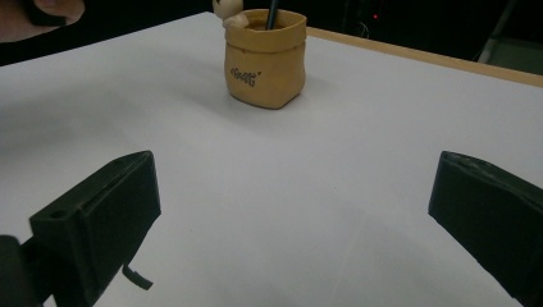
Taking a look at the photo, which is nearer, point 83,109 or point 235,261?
point 235,261

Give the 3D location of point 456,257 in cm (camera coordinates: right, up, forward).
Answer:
(10.3, -5.8, 15.4)

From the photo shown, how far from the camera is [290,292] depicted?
0.143 m

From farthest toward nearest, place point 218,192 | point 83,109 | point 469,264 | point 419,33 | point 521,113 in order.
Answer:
point 419,33 > point 83,109 > point 521,113 > point 218,192 > point 469,264

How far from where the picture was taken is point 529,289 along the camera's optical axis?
0.209 feet

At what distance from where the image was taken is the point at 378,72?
1.117ft

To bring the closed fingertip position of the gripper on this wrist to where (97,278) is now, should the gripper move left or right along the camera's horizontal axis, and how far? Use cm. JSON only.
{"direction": "left", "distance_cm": 4.7}

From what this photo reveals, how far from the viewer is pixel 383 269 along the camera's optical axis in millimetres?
151

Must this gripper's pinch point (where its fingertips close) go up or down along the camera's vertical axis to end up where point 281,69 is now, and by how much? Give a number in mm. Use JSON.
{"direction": "up", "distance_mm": 84}

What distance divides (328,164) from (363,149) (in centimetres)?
3.6

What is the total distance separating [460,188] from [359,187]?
122 mm

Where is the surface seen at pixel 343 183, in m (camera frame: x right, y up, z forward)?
(0.053, -0.022, 0.201)

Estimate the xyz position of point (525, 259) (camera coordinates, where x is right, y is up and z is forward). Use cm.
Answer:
(5.7, -2.4, 6.2)

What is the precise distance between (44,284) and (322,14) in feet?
5.061

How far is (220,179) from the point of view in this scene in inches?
8.23

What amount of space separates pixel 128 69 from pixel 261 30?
0.198m

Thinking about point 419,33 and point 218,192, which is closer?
point 218,192

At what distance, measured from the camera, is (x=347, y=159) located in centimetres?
22.1

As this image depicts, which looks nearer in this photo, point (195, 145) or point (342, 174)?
point (342, 174)

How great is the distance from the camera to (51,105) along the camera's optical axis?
0.302 meters

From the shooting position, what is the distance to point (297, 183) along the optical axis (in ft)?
0.666

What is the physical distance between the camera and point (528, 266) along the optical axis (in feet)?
0.202

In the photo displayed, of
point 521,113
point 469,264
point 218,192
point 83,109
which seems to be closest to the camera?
point 469,264

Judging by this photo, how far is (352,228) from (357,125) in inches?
4.51

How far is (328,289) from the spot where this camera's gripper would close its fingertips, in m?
0.074

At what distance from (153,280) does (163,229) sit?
0.033 m

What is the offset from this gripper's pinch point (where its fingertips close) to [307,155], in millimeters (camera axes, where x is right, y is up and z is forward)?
(21, 5, 114)
